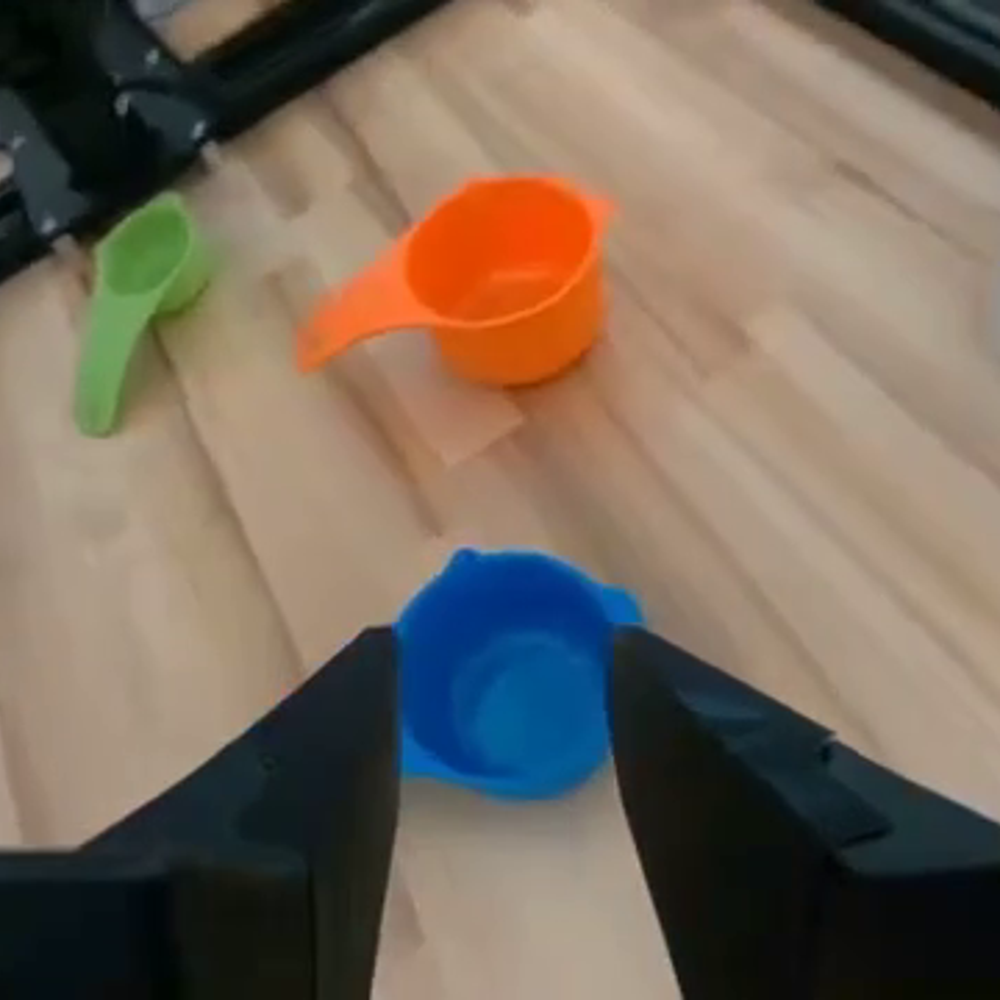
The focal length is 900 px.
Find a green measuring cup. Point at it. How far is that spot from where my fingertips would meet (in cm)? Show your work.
Where the fingertips would meet: at (516, 659), depth: about 10.9 cm
Green measuring cup: at (154, 262), depth: about 49.6 cm
Ahead = object depth - fingertip depth = 49.6 - 10.9 = 38.7 cm
Right of the fingertips: about -16.2 cm
Down from the fingertips: about -15.3 cm
Straight-line distance = sqrt(ahead^2 + right^2 + down^2) = sqrt(38.7^2 + (-16.2)^2 + (-15.3)^2) = 44.7 cm
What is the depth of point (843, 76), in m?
0.439
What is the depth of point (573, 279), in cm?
35.6
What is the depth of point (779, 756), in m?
0.071
